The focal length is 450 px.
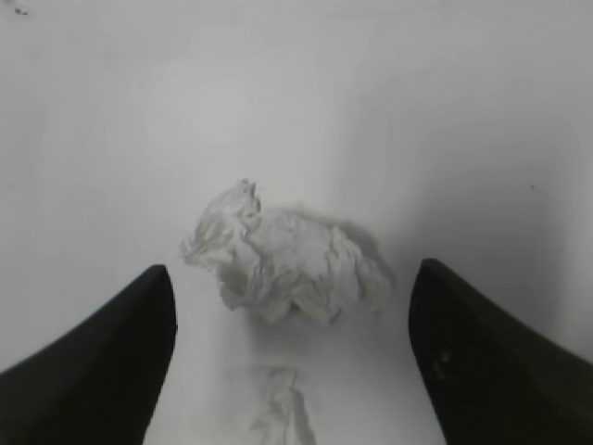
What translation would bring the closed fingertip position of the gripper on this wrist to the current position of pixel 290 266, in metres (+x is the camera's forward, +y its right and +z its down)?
(0.022, -0.001, -0.006)

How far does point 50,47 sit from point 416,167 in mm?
130

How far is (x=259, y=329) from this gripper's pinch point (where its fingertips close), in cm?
4.9

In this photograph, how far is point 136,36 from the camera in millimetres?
153

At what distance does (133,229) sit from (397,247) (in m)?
0.092

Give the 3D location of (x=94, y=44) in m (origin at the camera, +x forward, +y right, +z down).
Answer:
(0.154, -0.068, -0.054)

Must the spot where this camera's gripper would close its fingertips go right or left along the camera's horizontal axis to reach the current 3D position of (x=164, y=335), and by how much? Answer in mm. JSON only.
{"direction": "left", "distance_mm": 32}

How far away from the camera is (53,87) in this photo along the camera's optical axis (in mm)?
156

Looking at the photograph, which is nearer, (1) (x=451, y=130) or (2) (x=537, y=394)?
(2) (x=537, y=394)

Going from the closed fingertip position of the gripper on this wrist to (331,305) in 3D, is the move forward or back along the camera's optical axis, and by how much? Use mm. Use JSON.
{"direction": "forward", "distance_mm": 40}

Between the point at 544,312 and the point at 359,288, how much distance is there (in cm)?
6.4

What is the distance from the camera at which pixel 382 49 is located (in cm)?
15.0

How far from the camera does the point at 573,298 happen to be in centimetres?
15.6

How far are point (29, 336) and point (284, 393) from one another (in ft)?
0.315

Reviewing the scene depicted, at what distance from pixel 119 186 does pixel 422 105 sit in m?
0.108

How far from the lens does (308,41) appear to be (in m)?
0.151

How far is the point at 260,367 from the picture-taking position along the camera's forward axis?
0.544 ft

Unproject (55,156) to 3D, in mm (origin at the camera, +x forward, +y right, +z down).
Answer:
(159, -84, -17)

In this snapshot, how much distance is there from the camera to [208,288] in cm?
16.2

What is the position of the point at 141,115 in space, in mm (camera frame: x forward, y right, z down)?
(156, -54, -31)

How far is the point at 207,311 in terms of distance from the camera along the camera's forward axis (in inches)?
6.44

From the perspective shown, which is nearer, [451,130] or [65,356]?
[65,356]

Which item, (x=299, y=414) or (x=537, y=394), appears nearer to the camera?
(x=537, y=394)

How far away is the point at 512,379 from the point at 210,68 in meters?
0.127

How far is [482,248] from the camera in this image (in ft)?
0.512
